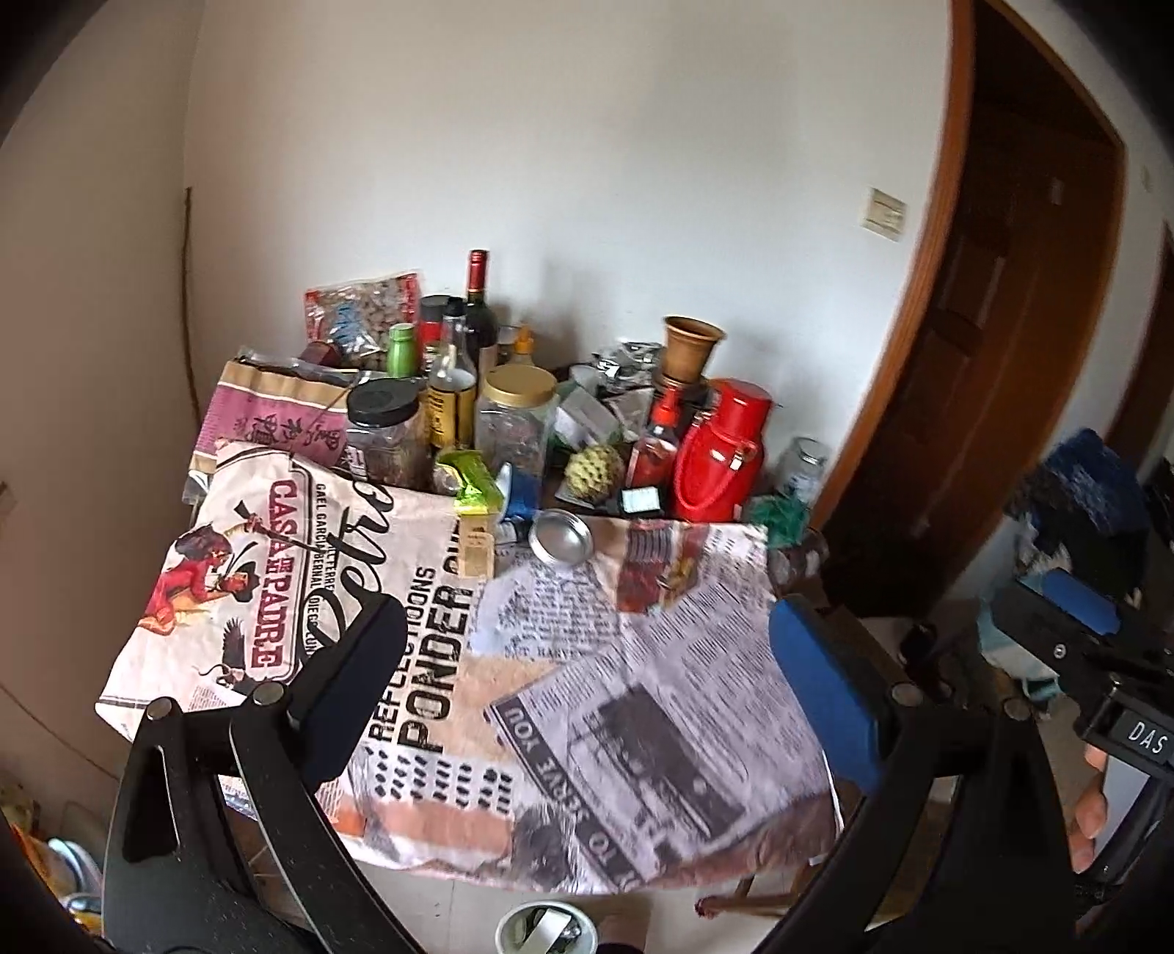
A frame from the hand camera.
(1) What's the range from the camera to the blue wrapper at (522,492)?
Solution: 52.7 cm
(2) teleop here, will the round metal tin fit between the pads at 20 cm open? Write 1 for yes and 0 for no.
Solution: 1
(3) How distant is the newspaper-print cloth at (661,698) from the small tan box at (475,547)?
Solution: 25.4 cm
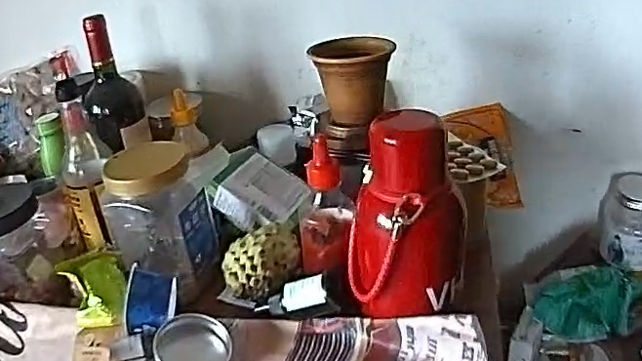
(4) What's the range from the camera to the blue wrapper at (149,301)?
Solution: 57.3 cm
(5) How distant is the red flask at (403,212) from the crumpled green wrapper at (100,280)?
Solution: 31.6 cm
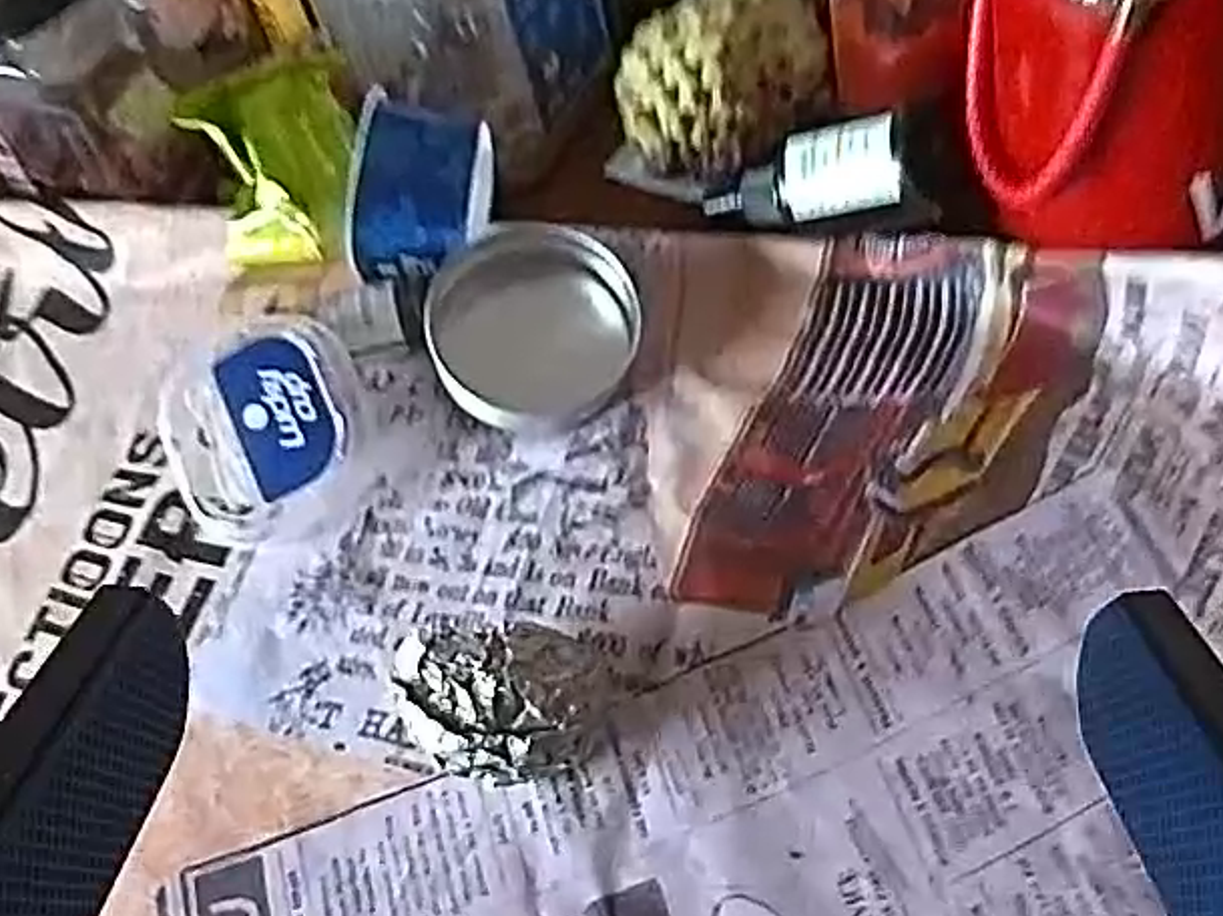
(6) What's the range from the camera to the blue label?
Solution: 41.1 cm
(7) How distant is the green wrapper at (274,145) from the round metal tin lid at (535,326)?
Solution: 12.7 cm
